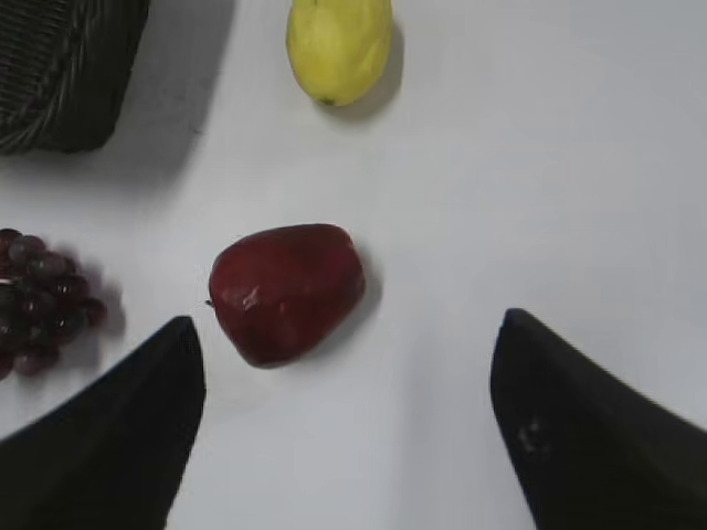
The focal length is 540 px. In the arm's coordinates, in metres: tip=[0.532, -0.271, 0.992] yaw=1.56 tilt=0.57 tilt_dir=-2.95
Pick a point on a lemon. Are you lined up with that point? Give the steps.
Lemon: pixel (339, 45)
Spot straight below the gripper: (388, 329)
Offset right in the image ≈ -0.021 m
Offset up in the image ≈ 0.152 m
Image right, in the arm's axes = (cos(yaw), sin(yaw)) = (cos(1.56), sin(1.56)) = (0.011, 1.000)
Image up, in the arm's axes = (-sin(yaw), cos(yaw)) = (-1.000, 0.011)
Move = offset right * image right + offset up * image up = -0.021 * (0.011, 1.000) + 0.152 * (-1.000, 0.011) = (-0.152, -0.019) m
New position = tip + move = (0.532, -0.271) + (-0.152, -0.019) = (0.380, -0.290) m
Distance to move = sqrt((-0.152)^2 + (-0.019)^2) = 0.153 m
Lined up (within 0.02 m)? 0.153 >= 0.02, so no
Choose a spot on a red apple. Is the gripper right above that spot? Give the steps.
Red apple: pixel (285, 292)
Spot straight below the gripper: (388, 329)
Offset right in the image ≈ -0.045 m
Offset up in the image ≈ 0.020 m
Image right, in the arm's axes = (cos(yaw), sin(yaw)) = (cos(1.56), sin(1.56)) = (0.011, 1.000)
Image up, in the arm's axes = (-sin(yaw), cos(yaw)) = (-1.000, 0.011)
Move = offset right * image right + offset up * image up = -0.045 * (0.011, 1.000) + 0.020 * (-1.000, 0.011) = (-0.020, -0.045) m
New position = tip + move = (0.532, -0.271) + (-0.020, -0.045) = (0.512, -0.316) m
Distance to move = sqrt((-0.020)^2 + (-0.045)^2) = 0.049 m
Lined up (within 0.02 m)? 0.049 >= 0.02, so no
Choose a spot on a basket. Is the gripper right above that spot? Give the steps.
Basket: pixel (62, 77)
Spot straight below the gripper: (388, 329)
Offset right in the image ≈ -0.158 m
Offset up in the image ≈ 0.129 m
Image right, in the arm's axes = (cos(yaw), sin(yaw)) = (cos(1.56), sin(1.56)) = (0.011, 1.000)
Image up, in the arm's axes = (-sin(yaw), cos(yaw)) = (-1.000, 0.011)
Move = offset right * image right + offset up * image up = -0.158 * (0.011, 1.000) + 0.129 * (-1.000, 0.011) = (-0.131, -0.157) m
New position = tip + move = (0.532, -0.271) + (-0.131, -0.157) = (0.401, -0.428) m
Distance to move = sqrt((-0.131)^2 + (-0.157)^2) = 0.204 m
Lined up (within 0.02 m)? 0.204 >= 0.02, so no
